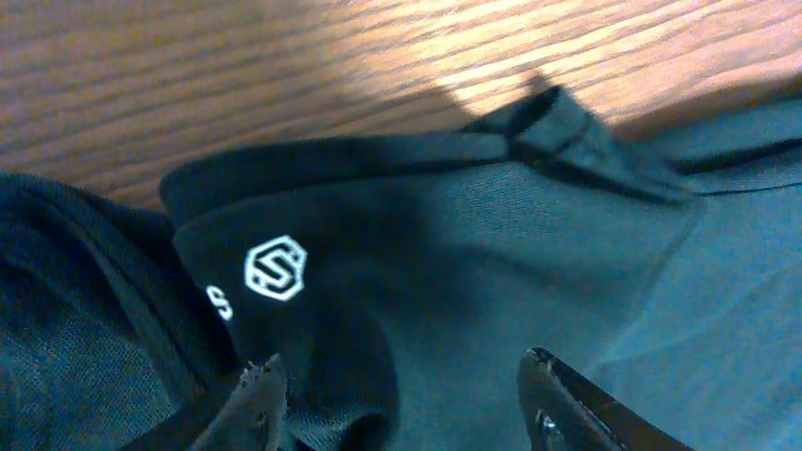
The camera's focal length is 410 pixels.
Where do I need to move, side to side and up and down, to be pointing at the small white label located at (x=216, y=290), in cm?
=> 4.7 centimetres left; 1.2 centimetres up.
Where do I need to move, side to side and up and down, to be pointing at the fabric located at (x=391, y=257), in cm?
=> 0.3 centimetres left; 0.8 centimetres up.
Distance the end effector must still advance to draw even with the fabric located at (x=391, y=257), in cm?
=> Roughly 3.8 centimetres.
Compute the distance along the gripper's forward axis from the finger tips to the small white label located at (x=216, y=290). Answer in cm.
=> Roughly 1.5 centimetres.
